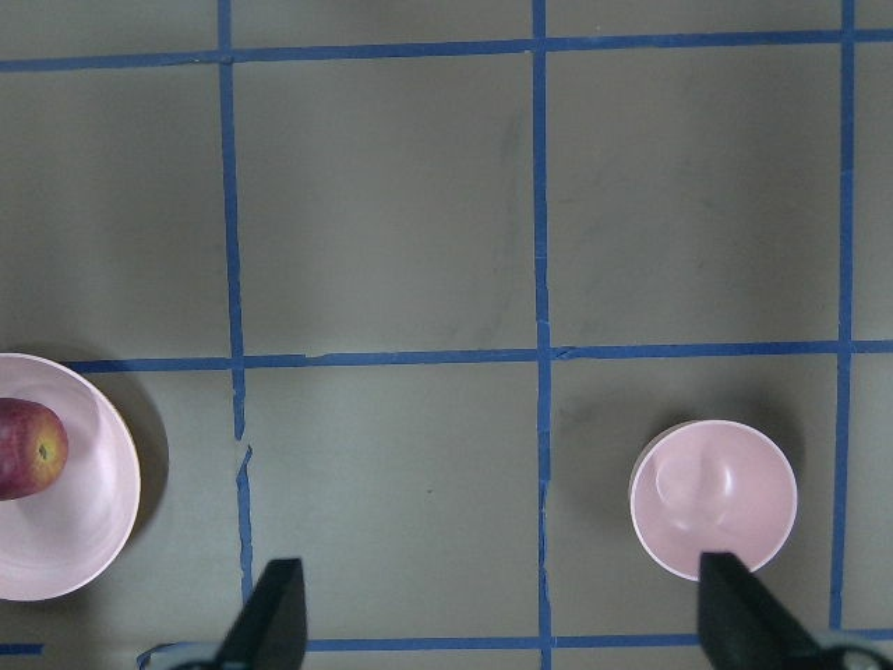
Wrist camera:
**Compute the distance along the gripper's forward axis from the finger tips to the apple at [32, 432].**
Estimated 294 millimeters.

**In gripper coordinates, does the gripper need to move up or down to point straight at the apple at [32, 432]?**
Move down.

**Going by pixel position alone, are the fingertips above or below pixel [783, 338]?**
The fingertips appear below pixel [783, 338] in the photo.

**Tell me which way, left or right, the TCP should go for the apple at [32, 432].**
Confirmed: left.

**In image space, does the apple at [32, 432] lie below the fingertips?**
No.

